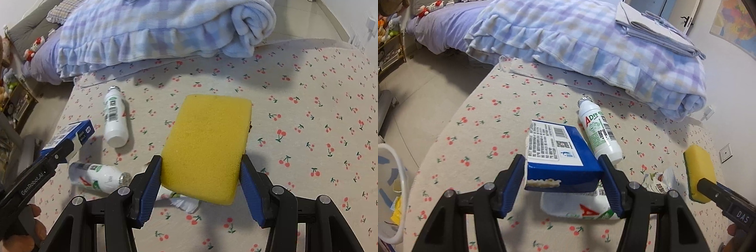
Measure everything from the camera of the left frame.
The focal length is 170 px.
| the yellow sponge at <208, 148> width | 2.3 in |
| viewer distance to the yellow sponge at <208, 148> | 4.6 in |
